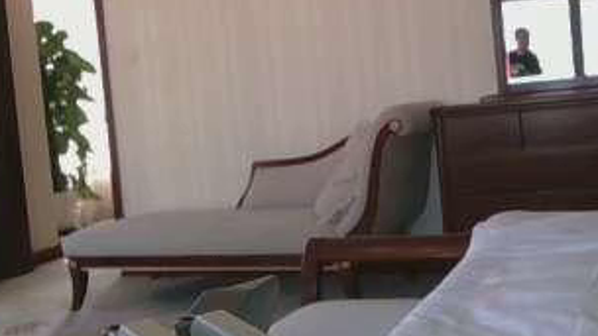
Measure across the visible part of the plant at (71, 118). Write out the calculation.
Physical size ≈ 107.2 cm
Opposite edges: (62, 29), (80, 193)
Size in pixels = √((80 - 62)² + (193 - 29)²) = 165 px
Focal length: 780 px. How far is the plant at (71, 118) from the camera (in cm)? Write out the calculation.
Distance = focal length × physical size / size in pixels = 780 × 107.2 / 165 = 506.8 cm
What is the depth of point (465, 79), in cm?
396.2
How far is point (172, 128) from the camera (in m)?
4.49
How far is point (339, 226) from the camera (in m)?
3.39
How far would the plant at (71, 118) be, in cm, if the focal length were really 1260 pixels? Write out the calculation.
Distance = focal length × physical size / size in pixels = 1260 × 107.2 / 165 = 818.6 cm
